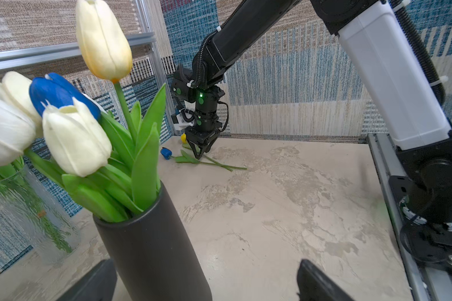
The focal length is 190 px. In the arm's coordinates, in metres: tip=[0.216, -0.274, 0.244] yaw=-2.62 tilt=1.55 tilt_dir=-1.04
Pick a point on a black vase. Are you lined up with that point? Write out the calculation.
Black vase: at (147, 242)
Spot straight below the gripper: below the image
Error right in the image: about -0.063 m
Error up in the image: about 0.064 m
Image right, in the arm's axes = (cos(yaw), sin(yaw)) = (cos(-2.62), sin(-2.62)) = (-0.867, -0.498)
Image up, in the arm's axes = (-sin(yaw), cos(yaw)) = (0.498, -0.867)
Move = error right * image right + error up * image up = -0.063 * (-0.867, -0.498) + 0.064 * (0.498, -0.867) = (0.086, -0.024) m
Target = tip + move = (0.216, -0.274) + (0.086, -0.024) = (0.302, -0.298) m
Distance to move = sqrt(0.086^2 + (-0.024)^2) = 0.089 m
Lined up (within 0.02 m)? 0.089 >= 0.02, so no
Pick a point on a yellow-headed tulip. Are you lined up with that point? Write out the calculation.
Yellow-headed tulip: at (103, 42)
Spot straight below the gripper: below the image
Error right in the image: about -0.040 m
Error up in the image: about 0.082 m
Image right, in the arm's axes = (cos(yaw), sin(yaw)) = (cos(-2.62), sin(-2.62)) = (-0.867, -0.498)
Image up, in the arm's axes = (-sin(yaw), cos(yaw)) = (0.498, -0.867)
Move = error right * image right + error up * image up = -0.040 * (-0.867, -0.498) + 0.082 * (0.498, -0.867) = (0.076, -0.051) m
Target = tip + move = (0.216, -0.274) + (0.076, -0.051) = (0.292, -0.325) m
Distance to move = sqrt(0.076^2 + (-0.051)^2) = 0.092 m
Lined up (within 0.02 m)? 0.092 >= 0.02, so no
